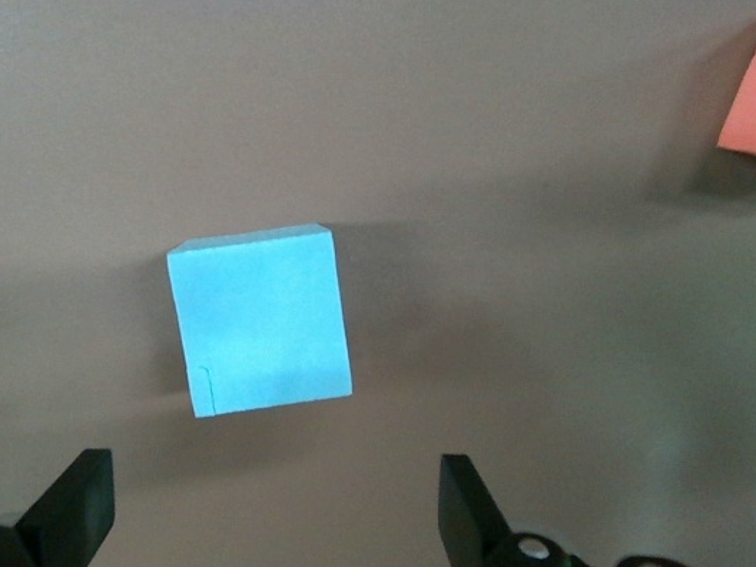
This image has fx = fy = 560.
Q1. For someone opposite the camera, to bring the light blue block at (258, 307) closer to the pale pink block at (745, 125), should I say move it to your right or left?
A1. Left

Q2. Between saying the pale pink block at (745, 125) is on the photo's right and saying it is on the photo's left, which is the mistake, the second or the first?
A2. The second

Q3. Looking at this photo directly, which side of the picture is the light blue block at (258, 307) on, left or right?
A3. Left

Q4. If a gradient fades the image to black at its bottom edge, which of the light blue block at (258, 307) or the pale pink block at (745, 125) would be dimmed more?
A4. The light blue block

